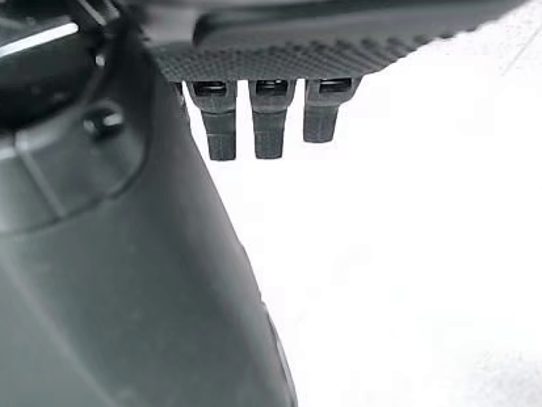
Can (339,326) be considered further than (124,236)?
Yes

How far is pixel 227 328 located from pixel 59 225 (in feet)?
0.11

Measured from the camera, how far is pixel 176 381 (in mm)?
67

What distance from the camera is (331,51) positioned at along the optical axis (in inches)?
2.97

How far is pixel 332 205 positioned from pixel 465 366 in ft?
0.83

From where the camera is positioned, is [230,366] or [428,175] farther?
[428,175]

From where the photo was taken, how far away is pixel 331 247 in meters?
0.60

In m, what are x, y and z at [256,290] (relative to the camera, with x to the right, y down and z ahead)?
(-0.003, 0.017, 0.078)

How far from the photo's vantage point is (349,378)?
56.2 centimetres

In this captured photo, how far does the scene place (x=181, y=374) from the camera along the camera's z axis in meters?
0.07

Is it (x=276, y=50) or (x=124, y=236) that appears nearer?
(x=124, y=236)

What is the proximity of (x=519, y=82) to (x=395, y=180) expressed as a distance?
174 millimetres

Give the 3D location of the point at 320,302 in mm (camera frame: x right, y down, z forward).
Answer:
(71, 145, 598)

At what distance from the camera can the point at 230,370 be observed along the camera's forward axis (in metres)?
0.07

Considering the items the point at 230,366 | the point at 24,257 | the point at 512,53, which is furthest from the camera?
the point at 512,53

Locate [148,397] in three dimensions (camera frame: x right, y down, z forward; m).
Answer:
(-0.021, 0.033, 0.067)

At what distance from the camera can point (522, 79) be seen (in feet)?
1.62

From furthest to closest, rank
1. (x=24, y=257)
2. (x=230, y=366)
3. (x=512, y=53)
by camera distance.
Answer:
1. (x=512, y=53)
2. (x=230, y=366)
3. (x=24, y=257)

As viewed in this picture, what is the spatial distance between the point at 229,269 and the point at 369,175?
53.5cm

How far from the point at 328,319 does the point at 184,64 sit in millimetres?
556

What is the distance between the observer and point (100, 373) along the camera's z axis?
6.2cm

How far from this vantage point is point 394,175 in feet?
1.85

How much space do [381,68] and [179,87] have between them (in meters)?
0.05
